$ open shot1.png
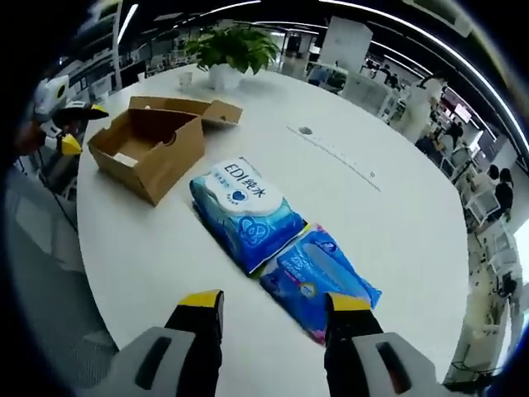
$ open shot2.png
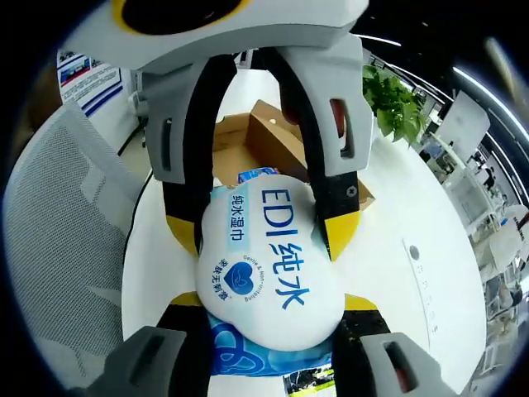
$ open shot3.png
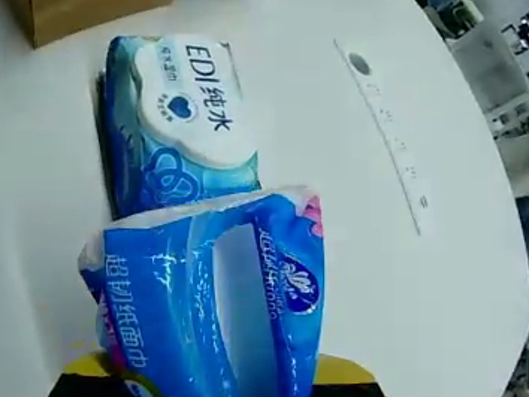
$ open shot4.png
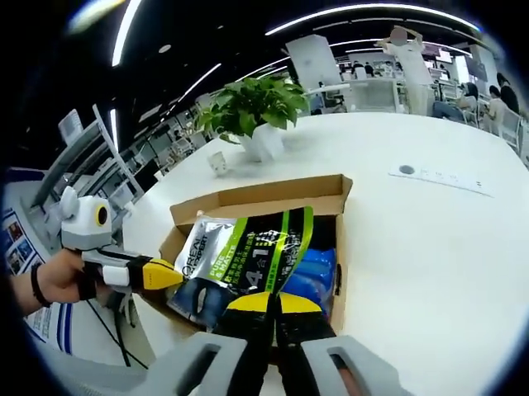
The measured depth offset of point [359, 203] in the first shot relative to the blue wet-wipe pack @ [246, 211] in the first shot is 0.13 meters.
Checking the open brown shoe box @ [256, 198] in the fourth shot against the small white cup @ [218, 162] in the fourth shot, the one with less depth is the open brown shoe box.
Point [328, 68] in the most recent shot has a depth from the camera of 3.61 meters.
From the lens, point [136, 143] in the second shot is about 1.54 meters away.
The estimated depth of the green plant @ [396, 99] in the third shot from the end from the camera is 0.35 meters.
